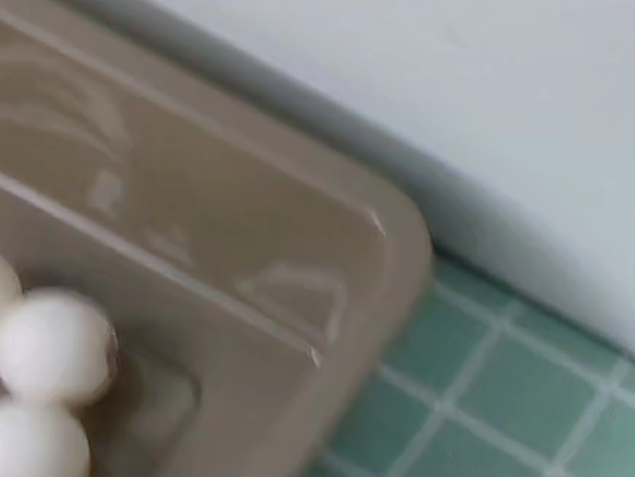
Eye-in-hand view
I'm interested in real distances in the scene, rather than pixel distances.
The distance from the spot at pixel (528, 75) to the spot at pixel (6, 62) is 199 mm.
Seen from the camera, the spot at pixel (8, 72) lies at a depth of 485 mm.
Relative to the camera, the spot at pixel (153, 288) sits at a depth of 508 mm.
Comparing the spot at pixel (528, 75) and the spot at pixel (279, 220), the smaller distance from the camera belongs to the spot at pixel (528, 75).
